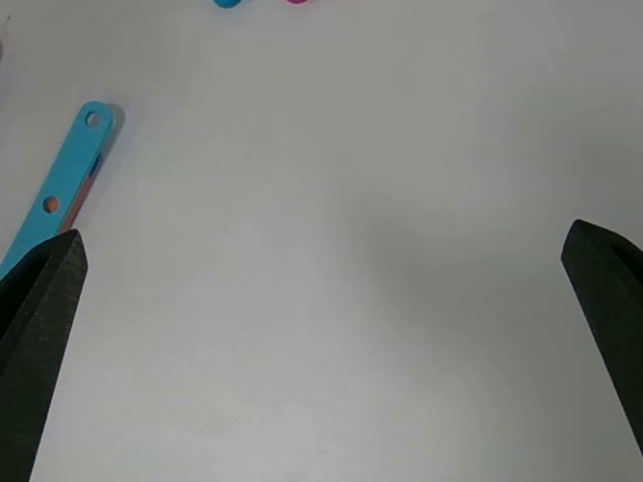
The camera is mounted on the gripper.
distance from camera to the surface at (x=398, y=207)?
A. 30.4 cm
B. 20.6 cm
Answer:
A
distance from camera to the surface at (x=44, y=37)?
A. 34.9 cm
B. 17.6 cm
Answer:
A
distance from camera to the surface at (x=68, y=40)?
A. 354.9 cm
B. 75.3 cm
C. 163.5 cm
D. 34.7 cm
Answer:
D
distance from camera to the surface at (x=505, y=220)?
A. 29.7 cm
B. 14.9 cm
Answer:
A
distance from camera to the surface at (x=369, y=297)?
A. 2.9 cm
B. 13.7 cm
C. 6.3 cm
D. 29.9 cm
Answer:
D
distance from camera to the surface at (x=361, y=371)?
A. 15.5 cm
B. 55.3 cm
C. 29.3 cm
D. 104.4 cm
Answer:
C
